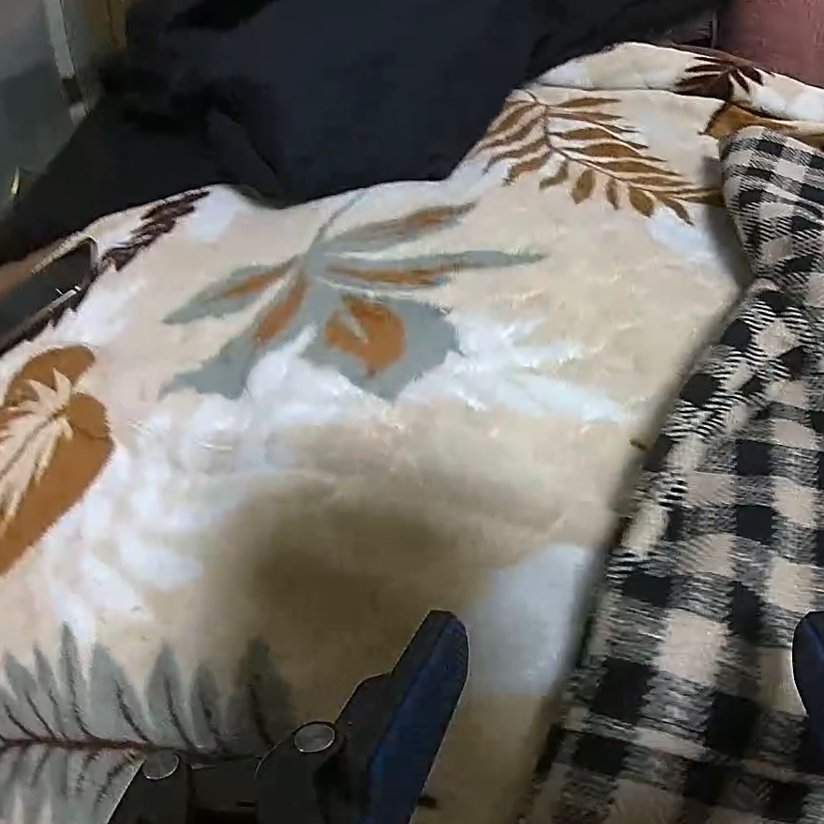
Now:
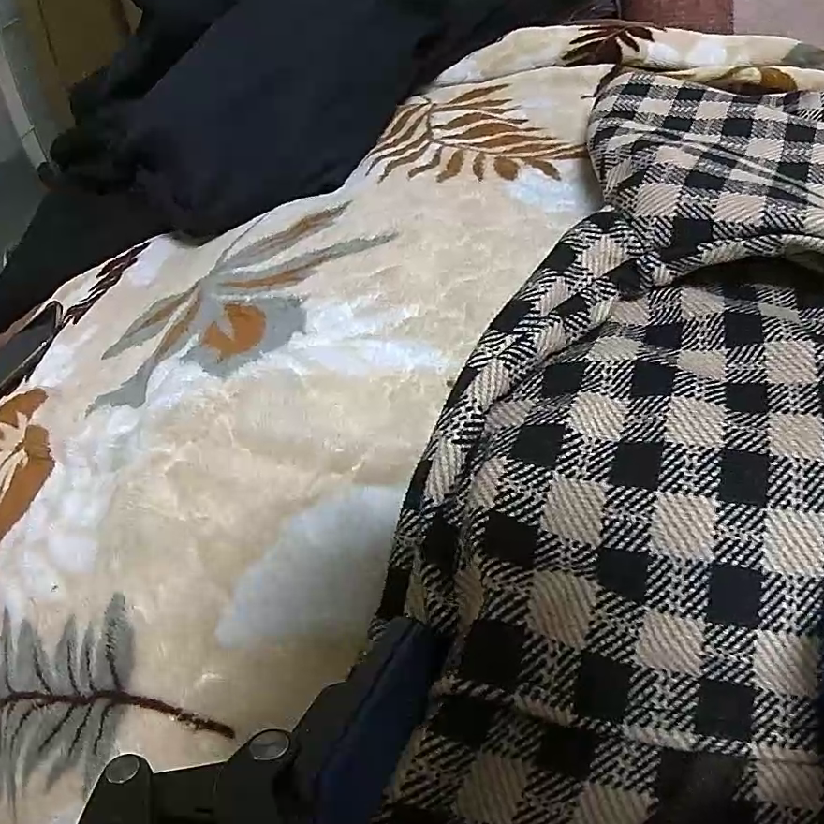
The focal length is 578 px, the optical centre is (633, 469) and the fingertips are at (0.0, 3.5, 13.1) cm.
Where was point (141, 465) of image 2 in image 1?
[283, 487]
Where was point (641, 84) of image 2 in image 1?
[774, 143]
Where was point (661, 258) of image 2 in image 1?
out of view
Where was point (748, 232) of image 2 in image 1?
out of view
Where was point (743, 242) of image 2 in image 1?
out of view
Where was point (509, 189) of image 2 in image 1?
[649, 227]
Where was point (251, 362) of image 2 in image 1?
[412, 382]
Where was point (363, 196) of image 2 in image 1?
[489, 198]
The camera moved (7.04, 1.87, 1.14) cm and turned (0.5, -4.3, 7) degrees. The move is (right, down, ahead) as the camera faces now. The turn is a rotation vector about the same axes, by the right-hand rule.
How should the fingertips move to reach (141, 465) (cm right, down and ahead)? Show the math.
Match in image 1: (283, 487)
Lens distortion: too large to triangulate
Estimated depth ≈ 13.6 cm
Right of the camera ≈ -15.9 cm
Down from the camera ≈ -0.1 cm
Offset = (right, down, depth) − fingertips = (-15.9, -0.1, 13.6) − (0.0, 3.5, 13.1) = (-15.9, -3.6, 0.5) cm
Would the fingertips close on that exact spot? no
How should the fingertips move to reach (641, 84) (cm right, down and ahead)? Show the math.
Match in image 1: (774, 143)
Lens distortion: too large to triangulate
Estimated depth ≈ 24.9 cm
Right of the camera ≈ 0.4 cm
Down from the camera ≈ -19.8 cm
Offset = (right, down, depth) − fingertips = (0.4, -19.8, 24.9) − (0.0, 3.5, 13.1) = (0.4, -23.3, 11.8) cm
Would the fingertips close on that exact spot? no
